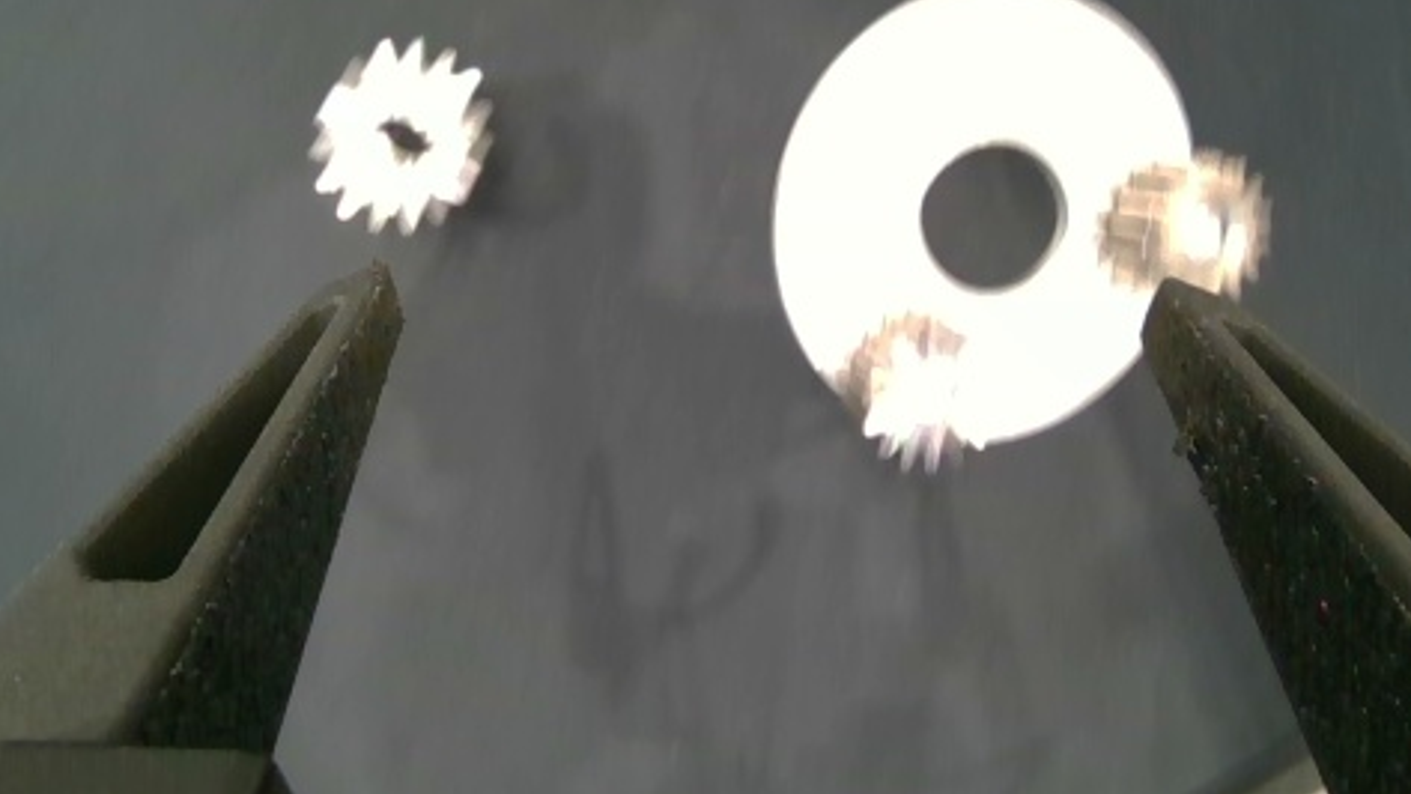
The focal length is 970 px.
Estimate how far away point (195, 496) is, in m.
0.09
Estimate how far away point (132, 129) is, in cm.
25.9
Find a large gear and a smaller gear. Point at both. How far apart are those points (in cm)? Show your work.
Large gear: at (404, 141), depth ≈ 25.4 cm
Smaller gear: at (1185, 222), depth ≈ 28.1 cm
Gap across the image ≈ 22.0 cm
Depth gap = 28.1 − 25.4 = 2.7 cm
Distance = √(gap across the image² + depth gap²) = √(22.0² + 2.7²) = 22.2 cm
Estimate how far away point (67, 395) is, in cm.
26.9
